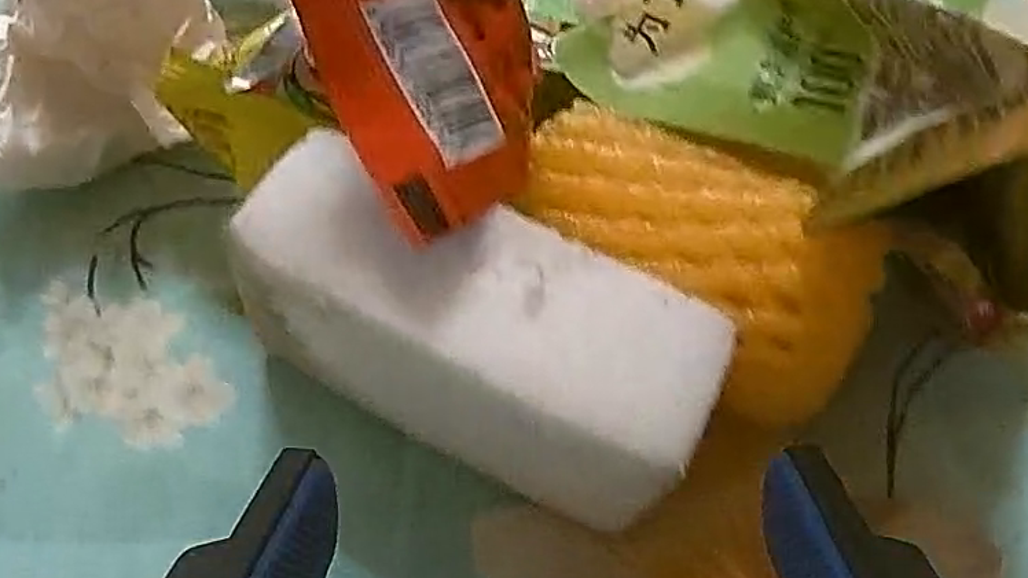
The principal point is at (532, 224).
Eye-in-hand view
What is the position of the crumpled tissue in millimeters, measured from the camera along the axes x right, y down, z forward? (-97, -41, 157)
